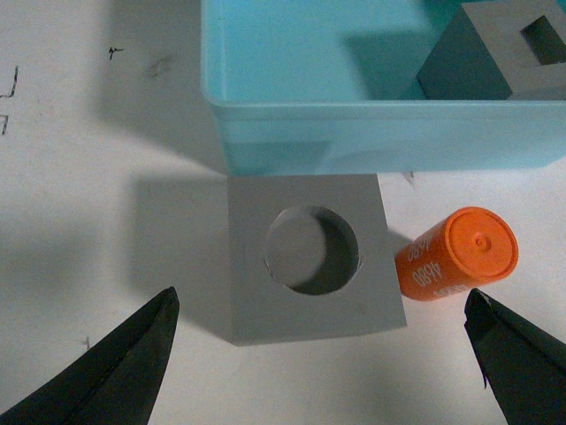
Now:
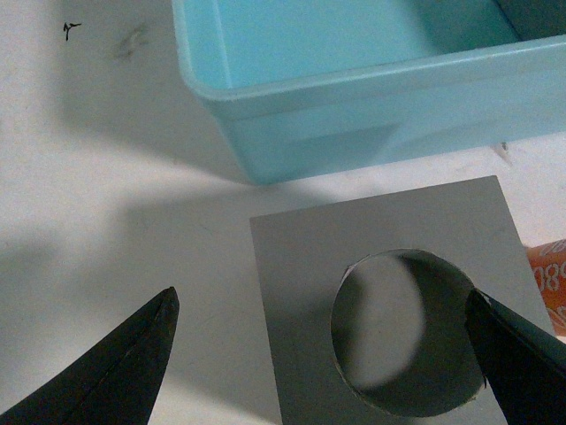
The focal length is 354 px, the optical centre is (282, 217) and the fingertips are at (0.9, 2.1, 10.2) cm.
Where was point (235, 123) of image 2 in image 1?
[227, 123]
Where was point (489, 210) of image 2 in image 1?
[369, 192]
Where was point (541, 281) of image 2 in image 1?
[411, 253]
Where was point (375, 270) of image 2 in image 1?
[299, 220]
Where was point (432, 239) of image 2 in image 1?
[333, 202]
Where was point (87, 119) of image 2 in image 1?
[116, 115]
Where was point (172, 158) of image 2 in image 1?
[176, 150]
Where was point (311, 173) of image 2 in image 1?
[273, 171]
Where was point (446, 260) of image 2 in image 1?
[338, 215]
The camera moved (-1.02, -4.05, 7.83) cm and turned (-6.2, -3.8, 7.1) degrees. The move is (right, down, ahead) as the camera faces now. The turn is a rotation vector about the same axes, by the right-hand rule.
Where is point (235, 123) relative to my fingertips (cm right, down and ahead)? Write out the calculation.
In image 1: (227, 123)
Lens distortion: small
With the camera's turn undone = (227, 123) rotated by (6.2, 3.8, -7.1) degrees = (235, 88)
Shift in y = 88 - 123 = -35 px
Pixels from centre = 88 - 217 = -129 px
Depth = (focal length × move down - pixels from centre × move ahead) / shift = (354 × (-4.05) - (-129) × 7.83) / (-35) = (-1433.7 - (-1010.07)) / (-35) = -423.63 / (-35) = 12.1 cm
Right of the camera = (x - centre x) × depth / focal length = (235 - 282) × 12.1 / 354 = -1.6 cm
Down from the camera = (y - centre y) × depth / focal length = (123 - 217) × 12.1 / 354 = -3.2 cm
From the fingertips = (right, down, depth) - fingertips = (-1.6, -3.2, 12.1) - (0.9, 2.1, 10.2) = (-2.5, -5.3, 1.9) cm
Is that point where the fingertips would close? no
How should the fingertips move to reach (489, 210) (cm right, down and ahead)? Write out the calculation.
In image 1: (369, 192)
Lens distortion: small
With the camera's turn undone = (369, 192) rotated by (6.2, 3.8, -7.1) degrees = (390, 140)
Shift in x = 390 - 489 = -99 px
Pixels from centre = 390 - 282 = 108 px
Depth = (focal length × move right - pixels from centre × move ahead) / shift = (354 × (-1.02) - 108 × 7.83) / (-99) = (-361.08 - 845.64) / (-99) = -1206.72 / (-99) = 12.2 cm
Right of the camera = (x - centre x) × depth / focal length = (489 - 282) × 12.2 / 354 = 7.1 cm
Down from the camera = (y - centre y) × depth / focal length = (210 - 217) × 12.2 / 354 = -0.2 cm
From the fingertips = (right, down, depth) - fingertips = (7.1, -0.2, 12.2) - (0.9, 2.1, 10.2) = (6.2, -2.3, 2.0) cm
Is that point where the fingertips would close? no
